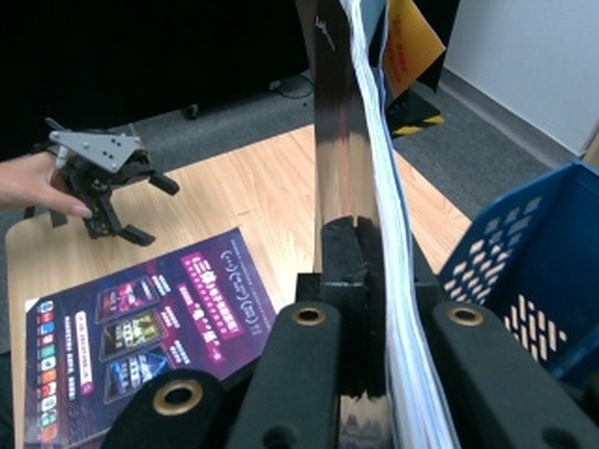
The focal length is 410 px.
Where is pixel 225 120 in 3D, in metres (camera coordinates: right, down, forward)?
(-0.322, -0.458, 1.817)

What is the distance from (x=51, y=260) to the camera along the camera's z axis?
57.1 cm

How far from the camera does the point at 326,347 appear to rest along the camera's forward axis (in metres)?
0.063

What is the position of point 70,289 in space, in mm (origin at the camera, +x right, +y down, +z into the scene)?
(-272, 77, 500)

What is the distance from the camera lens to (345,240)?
0.101 metres

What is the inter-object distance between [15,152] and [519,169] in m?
1.869

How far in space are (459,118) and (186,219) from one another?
1.500 meters

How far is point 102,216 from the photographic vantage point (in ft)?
1.667

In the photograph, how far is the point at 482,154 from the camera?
1.578 m

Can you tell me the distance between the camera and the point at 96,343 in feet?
1.485

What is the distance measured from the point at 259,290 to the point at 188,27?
1.329 metres

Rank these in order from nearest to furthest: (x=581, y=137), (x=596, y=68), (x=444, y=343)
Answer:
(x=444, y=343) < (x=596, y=68) < (x=581, y=137)

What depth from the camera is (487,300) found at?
36.1cm

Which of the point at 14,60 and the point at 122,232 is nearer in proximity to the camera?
the point at 122,232

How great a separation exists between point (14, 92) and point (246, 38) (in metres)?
0.822

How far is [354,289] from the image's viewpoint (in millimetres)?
81

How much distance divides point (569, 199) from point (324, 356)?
0.271m

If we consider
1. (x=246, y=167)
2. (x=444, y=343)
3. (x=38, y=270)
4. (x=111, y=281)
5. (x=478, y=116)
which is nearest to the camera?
(x=444, y=343)

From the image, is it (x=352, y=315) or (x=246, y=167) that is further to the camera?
(x=246, y=167)

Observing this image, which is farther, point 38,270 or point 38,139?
point 38,139

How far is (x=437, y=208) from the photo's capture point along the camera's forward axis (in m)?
0.594

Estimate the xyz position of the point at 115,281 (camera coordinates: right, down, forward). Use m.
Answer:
(-0.221, 0.069, 0.503)

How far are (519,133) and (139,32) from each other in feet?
4.917
